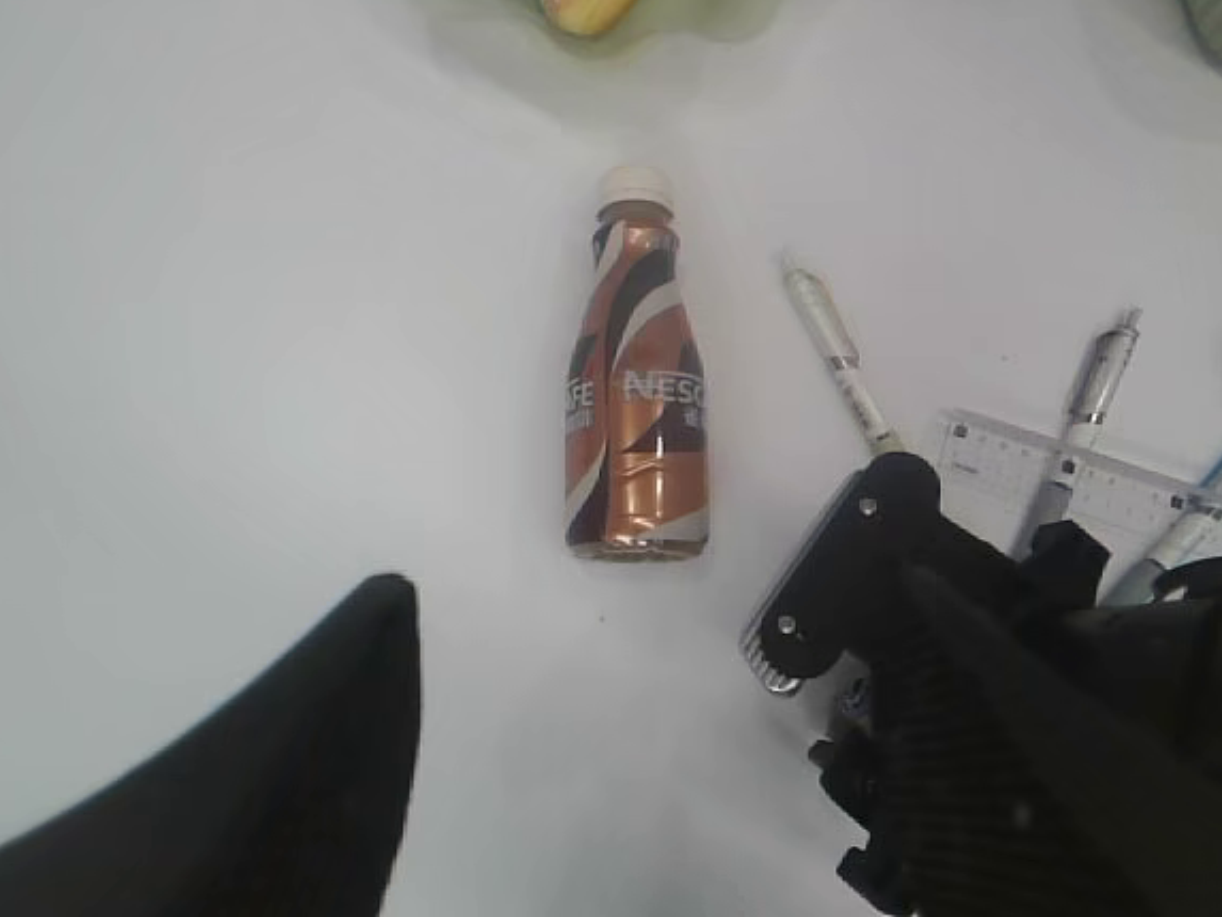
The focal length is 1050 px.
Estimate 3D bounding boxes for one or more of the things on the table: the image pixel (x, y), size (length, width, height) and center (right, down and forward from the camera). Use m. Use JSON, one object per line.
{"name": "brown coffee bottle", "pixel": [636, 470], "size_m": [0.161, 0.053, 0.058], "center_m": [0.008, -0.040, 0.433]}

